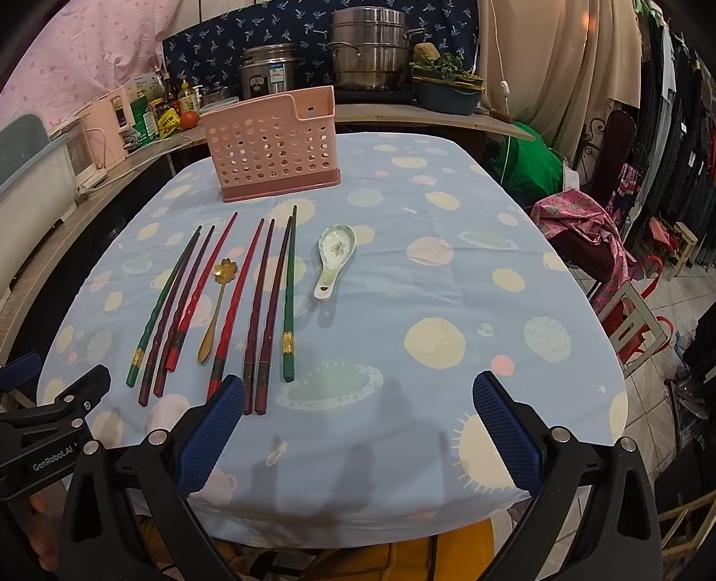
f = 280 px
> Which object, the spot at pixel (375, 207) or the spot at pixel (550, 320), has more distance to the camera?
The spot at pixel (375, 207) is more distant.
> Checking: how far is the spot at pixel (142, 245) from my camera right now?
Its depth is about 0.33 metres.
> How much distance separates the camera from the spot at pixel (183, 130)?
Roughly 0.78 metres from the viewpoint.
